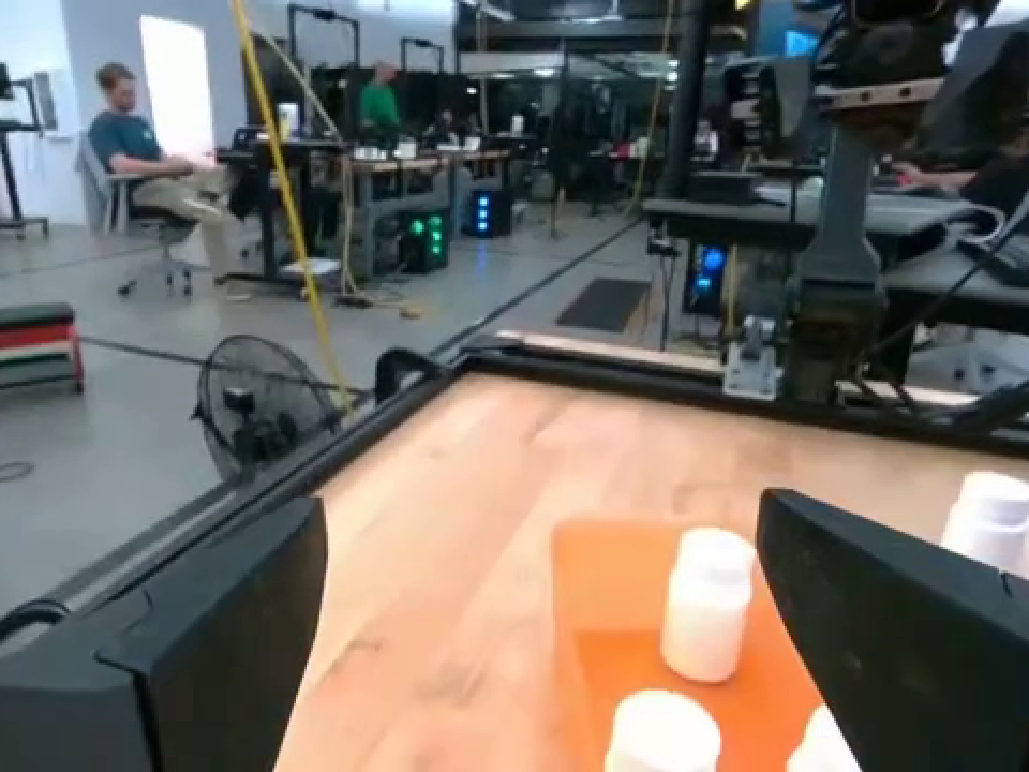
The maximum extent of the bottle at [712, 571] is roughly 3.1 in.
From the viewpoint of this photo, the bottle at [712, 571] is 13.3 in away.
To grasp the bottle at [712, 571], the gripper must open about 1.5 in.
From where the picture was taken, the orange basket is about 14.8 in away.
